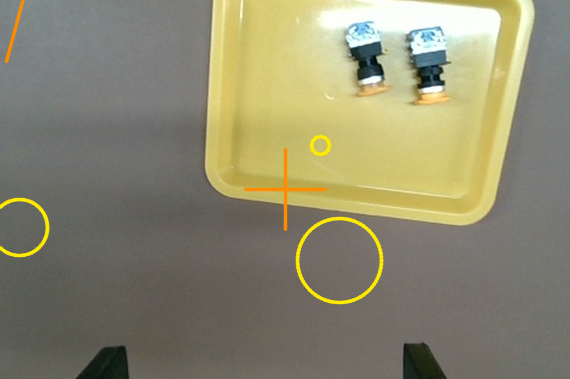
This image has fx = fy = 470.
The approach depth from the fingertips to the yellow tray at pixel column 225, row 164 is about 40 centimetres.
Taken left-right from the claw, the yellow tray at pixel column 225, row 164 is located 7 centimetres left.
